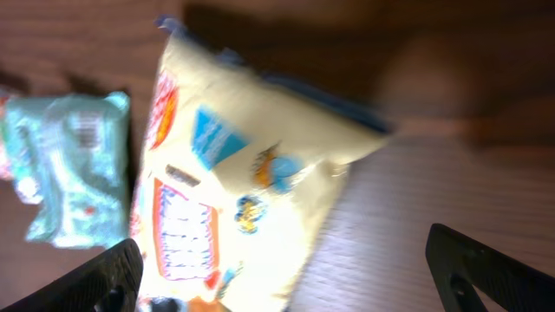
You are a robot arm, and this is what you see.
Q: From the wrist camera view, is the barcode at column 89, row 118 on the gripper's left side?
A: Yes.
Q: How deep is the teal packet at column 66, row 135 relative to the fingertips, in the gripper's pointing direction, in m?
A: Approximately 0.101 metres.
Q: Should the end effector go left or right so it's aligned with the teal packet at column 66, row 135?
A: Left.
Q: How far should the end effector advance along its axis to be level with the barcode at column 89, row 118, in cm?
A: Approximately 10.9 centimetres.
